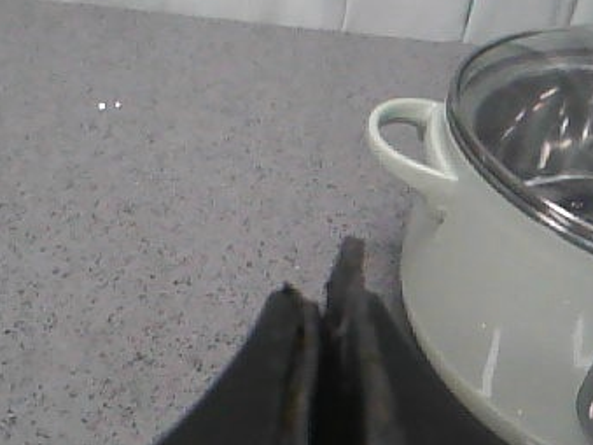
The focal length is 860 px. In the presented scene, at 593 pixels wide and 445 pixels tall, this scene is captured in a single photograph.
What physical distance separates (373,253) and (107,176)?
0.18 meters

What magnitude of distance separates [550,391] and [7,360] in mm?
253

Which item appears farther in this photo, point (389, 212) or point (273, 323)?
point (389, 212)

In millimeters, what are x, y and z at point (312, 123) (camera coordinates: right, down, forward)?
(12, -74, 638)

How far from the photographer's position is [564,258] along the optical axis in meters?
0.33

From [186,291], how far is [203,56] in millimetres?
289

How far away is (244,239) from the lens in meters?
0.52

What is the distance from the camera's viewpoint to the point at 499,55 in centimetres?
44.6

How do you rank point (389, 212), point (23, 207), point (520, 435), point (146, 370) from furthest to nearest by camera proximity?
point (389, 212), point (23, 207), point (146, 370), point (520, 435)

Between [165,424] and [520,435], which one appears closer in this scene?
[520,435]

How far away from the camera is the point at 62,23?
2.395 ft

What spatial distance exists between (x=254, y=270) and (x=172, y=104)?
0.20 metres

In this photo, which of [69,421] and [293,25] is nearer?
[69,421]

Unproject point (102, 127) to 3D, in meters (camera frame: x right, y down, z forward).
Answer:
(-0.135, -0.067, 0.603)

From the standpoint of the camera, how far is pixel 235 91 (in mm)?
663

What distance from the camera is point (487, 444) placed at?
8.2 cm

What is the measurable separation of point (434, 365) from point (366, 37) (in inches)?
17.12

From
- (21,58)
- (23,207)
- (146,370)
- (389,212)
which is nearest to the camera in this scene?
(146,370)

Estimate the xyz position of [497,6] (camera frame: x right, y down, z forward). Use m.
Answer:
(0.183, -0.196, 0.762)

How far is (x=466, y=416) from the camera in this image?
8.9 cm

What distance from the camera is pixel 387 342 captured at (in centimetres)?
10.6

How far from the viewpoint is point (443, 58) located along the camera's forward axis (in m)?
0.75

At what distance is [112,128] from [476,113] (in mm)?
291
